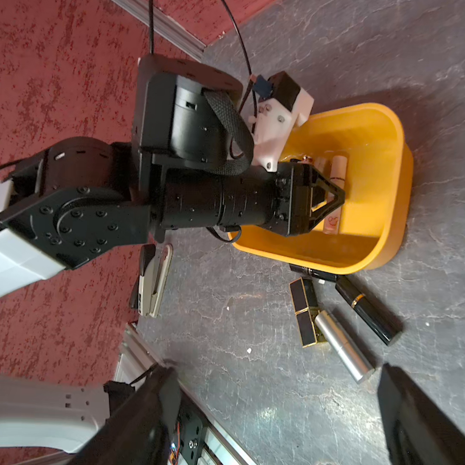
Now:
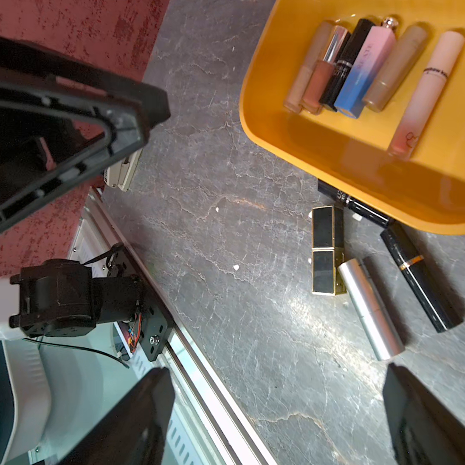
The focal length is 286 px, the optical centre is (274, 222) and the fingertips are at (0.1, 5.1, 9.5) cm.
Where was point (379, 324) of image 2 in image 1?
[349, 353]
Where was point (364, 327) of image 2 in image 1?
[343, 362]
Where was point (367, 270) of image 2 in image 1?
[335, 317]
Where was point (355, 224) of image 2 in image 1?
[321, 287]
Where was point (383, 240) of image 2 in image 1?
[337, 291]
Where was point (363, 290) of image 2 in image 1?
[332, 330]
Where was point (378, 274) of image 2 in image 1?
[344, 318]
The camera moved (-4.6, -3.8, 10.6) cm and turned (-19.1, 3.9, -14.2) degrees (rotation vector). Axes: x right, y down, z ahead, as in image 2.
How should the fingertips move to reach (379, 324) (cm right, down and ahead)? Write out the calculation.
Match in image 1: (349, 353)
Lens distortion: small
With the camera's turn undone = (349, 353) rotated by (19.1, -3.9, 14.2) degrees = (303, 260)
Disparity in x = 303 − 379 = -76 px
Pixels from centre = 303 − 274 = 29 px
Depth = (focal length × move right − pixels from centre × move ahead) ÷ disparity = (286 × (-4.6) − 29 × 10.6) ÷ (-76) = (-1315.6 − 307.4) ÷ (-76) = -1623 ÷ (-76) = 21.4 cm
Right of the camera ≈ 7.9 cm
Down from the camera ≈ 7.1 cm
Offset = (right, down, depth) − fingertips = (7.9, 7.1, 21.4) − (0.1, 5.1, 9.5) = (7.8, 2.0, 11.9) cm
Would the fingertips close on that exact spot? no
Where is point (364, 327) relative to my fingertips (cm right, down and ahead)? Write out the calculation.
Match in image 1: (343, 362)
Lens distortion: small
With the camera's turn undone = (343, 362) rotated by (19.1, -3.9, 14.2) degrees = (296, 266)
Disparity in x = 296 − 364 = -68 px
Pixels from centre = 296 − 274 = 22 px
Depth = (focal length × move right − pixels from centre × move ahead) ÷ disparity = (286 × (-4.6) − 22 × 10.6) ÷ (-68) = (-1315.6 − 233.2) ÷ (-68) = -1548.8 ÷ (-68) = 22.8 cm
Right of the camera ≈ 7.3 cm
Down from the camera ≈ 7.8 cm
Offset = (right, down, depth) − fingertips = (7.3, 7.8, 22.8) − (0.1, 5.1, 9.5) = (7.2, 2.7, 13.3) cm
Would the fingertips close on that exact spot? no
